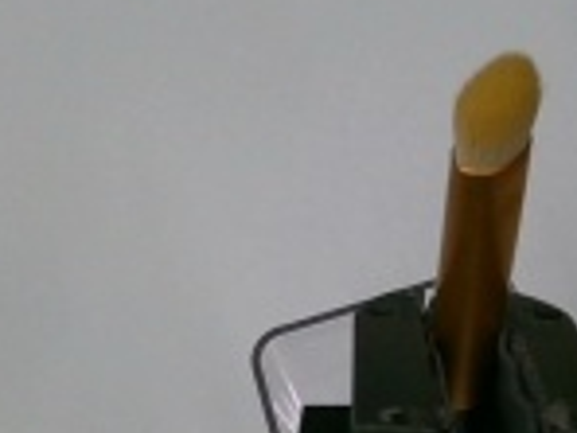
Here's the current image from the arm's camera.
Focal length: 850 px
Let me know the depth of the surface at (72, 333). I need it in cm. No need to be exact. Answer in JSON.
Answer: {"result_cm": 31}
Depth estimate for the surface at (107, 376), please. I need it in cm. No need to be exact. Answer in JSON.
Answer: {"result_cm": 30}
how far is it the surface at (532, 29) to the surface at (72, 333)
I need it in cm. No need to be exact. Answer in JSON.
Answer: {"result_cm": 22}
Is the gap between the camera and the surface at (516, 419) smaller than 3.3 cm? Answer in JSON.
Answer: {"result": false}
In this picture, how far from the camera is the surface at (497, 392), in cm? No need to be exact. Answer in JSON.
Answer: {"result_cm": 9}
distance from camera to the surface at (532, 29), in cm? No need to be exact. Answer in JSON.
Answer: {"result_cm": 35}
